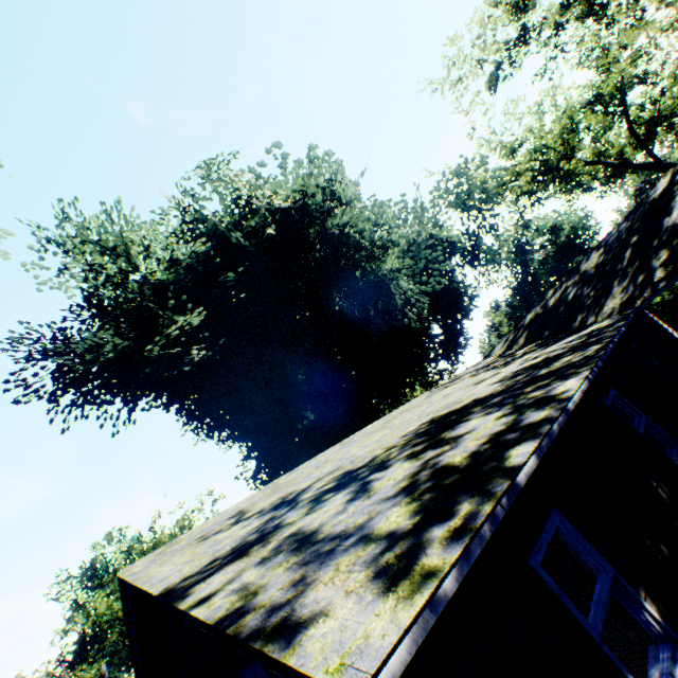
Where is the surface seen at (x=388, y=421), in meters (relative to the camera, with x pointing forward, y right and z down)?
(9.57, 1.39, 2.32)

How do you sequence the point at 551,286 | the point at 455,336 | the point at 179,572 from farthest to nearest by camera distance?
1. the point at 551,286
2. the point at 455,336
3. the point at 179,572

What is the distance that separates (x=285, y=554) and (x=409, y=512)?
119 cm

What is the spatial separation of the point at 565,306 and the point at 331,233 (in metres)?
10.5

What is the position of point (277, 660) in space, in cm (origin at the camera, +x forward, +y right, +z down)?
(159, -29, 151)

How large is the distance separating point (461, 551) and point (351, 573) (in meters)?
0.70

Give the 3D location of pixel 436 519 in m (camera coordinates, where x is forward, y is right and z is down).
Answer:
(2.20, 0.64, 1.17)

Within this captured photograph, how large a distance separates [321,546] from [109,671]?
337 feet

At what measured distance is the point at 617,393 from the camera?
7535 millimetres

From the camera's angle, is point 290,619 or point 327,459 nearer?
point 290,619

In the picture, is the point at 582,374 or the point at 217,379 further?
the point at 217,379

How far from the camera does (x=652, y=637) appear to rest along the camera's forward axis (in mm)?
5156

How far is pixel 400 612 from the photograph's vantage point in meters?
1.49

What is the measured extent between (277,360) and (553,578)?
545 inches

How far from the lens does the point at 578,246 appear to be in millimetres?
78250

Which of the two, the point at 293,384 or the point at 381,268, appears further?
the point at 293,384

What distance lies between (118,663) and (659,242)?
115 meters

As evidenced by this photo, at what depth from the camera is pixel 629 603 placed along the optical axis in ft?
12.2

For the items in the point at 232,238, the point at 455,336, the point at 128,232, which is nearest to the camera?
the point at 128,232

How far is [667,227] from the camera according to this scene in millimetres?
9031

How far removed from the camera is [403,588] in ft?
5.42

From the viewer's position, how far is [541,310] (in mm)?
13562

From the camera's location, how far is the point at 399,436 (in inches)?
237
